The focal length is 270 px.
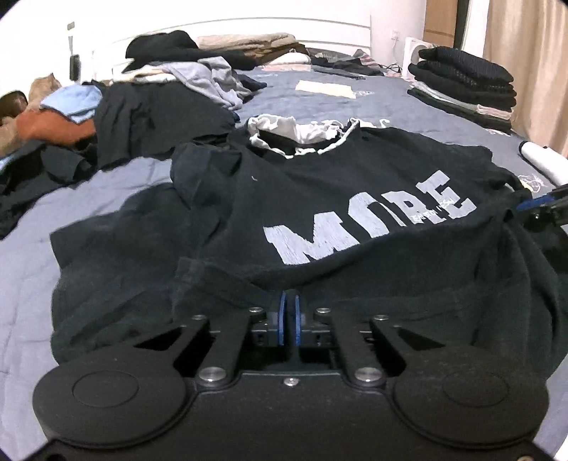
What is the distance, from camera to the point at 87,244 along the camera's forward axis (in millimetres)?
190

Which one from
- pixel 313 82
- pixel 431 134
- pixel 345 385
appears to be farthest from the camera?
pixel 313 82

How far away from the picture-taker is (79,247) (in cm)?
18.9

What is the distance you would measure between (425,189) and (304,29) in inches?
64.57

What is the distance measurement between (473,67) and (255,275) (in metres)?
0.852

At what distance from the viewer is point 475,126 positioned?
0.585m

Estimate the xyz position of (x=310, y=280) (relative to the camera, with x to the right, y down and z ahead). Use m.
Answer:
(0.013, 0.031, 0.179)

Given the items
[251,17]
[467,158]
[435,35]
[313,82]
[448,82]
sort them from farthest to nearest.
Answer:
[435,35], [251,17], [313,82], [448,82], [467,158]

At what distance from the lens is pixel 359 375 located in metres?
0.059

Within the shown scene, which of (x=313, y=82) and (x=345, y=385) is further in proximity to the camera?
(x=313, y=82)

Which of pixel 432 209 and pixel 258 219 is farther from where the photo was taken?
pixel 432 209

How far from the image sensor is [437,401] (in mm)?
44

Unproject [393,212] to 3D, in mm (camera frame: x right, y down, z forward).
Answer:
(106, -23, 260)

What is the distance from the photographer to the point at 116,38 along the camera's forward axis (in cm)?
102.6

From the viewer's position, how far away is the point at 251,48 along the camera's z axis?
3.651 ft

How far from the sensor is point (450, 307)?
0.525 ft

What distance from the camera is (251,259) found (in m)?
0.200

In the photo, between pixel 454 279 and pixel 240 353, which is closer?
pixel 240 353

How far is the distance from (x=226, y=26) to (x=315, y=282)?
66.61 inches

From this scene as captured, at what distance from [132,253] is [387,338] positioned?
19.7 centimetres

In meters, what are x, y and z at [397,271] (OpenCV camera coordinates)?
(0.079, 0.027, 0.185)

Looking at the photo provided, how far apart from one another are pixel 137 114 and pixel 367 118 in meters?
0.464

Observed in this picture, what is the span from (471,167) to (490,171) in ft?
0.112
